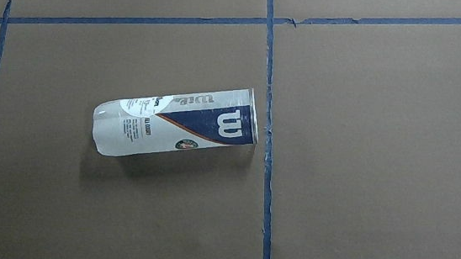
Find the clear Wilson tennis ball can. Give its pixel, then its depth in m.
(172, 121), 0.762 m
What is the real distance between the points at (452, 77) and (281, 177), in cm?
29.1
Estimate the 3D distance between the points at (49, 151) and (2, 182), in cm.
7.1
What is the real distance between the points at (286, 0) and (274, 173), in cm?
27.3
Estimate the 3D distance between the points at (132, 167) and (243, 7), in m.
0.291
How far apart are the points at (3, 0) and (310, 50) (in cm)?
47.6
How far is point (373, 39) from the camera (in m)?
0.889
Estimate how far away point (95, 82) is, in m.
0.860
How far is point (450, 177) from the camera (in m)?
0.818
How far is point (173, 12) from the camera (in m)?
0.899
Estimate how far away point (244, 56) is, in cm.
87.8
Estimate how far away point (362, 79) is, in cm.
86.3
